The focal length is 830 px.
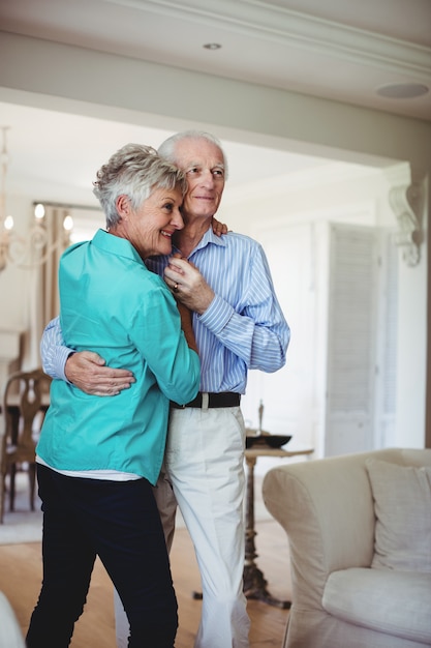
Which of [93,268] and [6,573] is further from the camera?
[6,573]

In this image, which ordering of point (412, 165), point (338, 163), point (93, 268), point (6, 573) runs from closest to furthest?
point (93, 268)
point (6, 573)
point (412, 165)
point (338, 163)

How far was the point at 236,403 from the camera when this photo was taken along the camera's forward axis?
2113 millimetres

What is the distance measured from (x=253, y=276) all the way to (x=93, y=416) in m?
0.58

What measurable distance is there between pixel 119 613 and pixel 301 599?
861mm

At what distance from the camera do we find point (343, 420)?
6.47 meters

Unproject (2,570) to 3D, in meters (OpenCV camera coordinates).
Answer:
(-1.13, 1.31, 4.42)

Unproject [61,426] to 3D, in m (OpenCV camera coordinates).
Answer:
(-0.35, 0.23, 1.89)

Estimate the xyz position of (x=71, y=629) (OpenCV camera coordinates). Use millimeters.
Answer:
(-346, 736, 2010)

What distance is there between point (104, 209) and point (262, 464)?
6.01 meters

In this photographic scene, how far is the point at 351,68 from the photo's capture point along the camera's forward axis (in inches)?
175

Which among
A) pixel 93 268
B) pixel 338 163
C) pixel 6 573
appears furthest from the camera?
pixel 338 163

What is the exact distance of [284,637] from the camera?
2912 millimetres

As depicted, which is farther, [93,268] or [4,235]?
[4,235]

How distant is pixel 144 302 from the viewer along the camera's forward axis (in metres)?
1.76

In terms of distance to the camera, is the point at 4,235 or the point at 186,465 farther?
the point at 4,235

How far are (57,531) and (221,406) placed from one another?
0.49 m

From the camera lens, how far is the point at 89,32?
13.1 ft

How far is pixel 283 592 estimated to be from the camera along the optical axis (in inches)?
161

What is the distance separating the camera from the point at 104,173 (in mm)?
1950

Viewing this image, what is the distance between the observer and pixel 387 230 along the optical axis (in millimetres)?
6805

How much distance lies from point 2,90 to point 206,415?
2626 millimetres

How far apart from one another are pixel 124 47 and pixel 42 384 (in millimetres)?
2992
